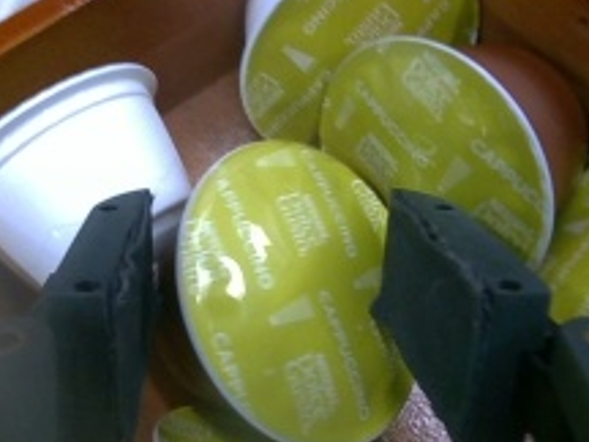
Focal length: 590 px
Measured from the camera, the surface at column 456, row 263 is 7 centimetres away.
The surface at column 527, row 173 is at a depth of 10 centimetres.
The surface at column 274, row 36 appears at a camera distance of 12 centimetres.
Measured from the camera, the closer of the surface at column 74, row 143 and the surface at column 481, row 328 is the surface at column 481, row 328.
